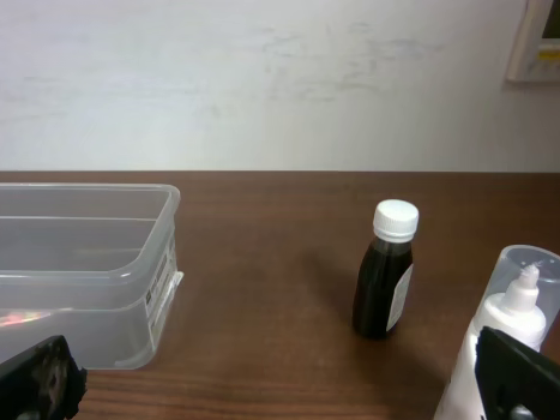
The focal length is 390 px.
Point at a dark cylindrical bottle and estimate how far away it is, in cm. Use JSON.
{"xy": [387, 259], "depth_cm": 28.6}
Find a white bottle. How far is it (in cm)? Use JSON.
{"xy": [510, 312], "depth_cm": 17.3}
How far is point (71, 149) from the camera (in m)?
0.632
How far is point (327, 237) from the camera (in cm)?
45.6
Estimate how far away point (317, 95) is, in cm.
57.4
